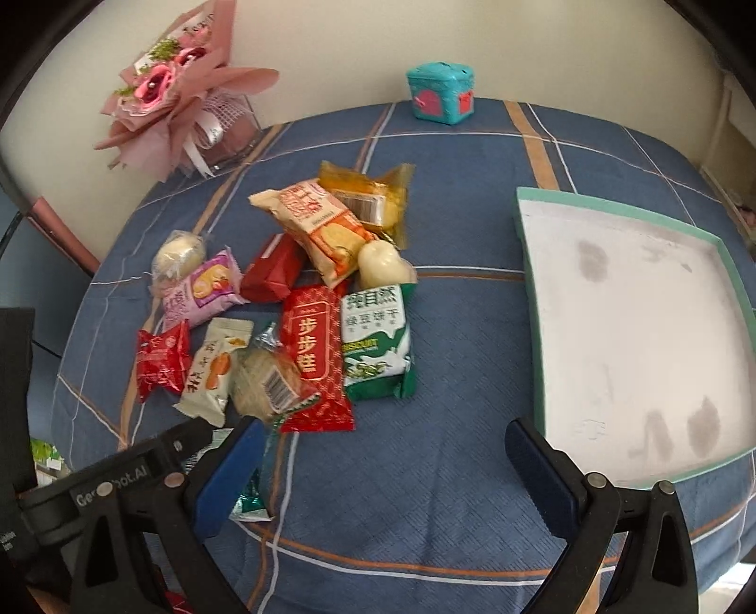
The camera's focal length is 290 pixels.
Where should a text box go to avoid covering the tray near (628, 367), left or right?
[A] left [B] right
A
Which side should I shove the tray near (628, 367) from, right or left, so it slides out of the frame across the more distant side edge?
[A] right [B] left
A
